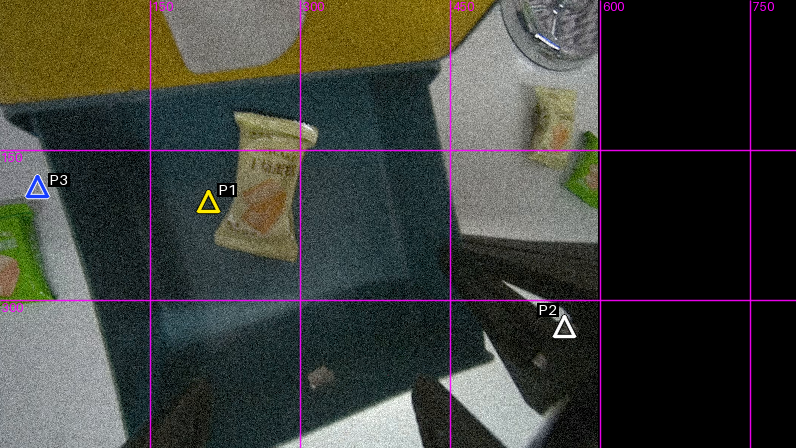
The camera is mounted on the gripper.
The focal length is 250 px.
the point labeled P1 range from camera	8 inches
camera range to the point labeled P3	9 inches
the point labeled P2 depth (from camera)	4 inches
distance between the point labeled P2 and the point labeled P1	8 inches
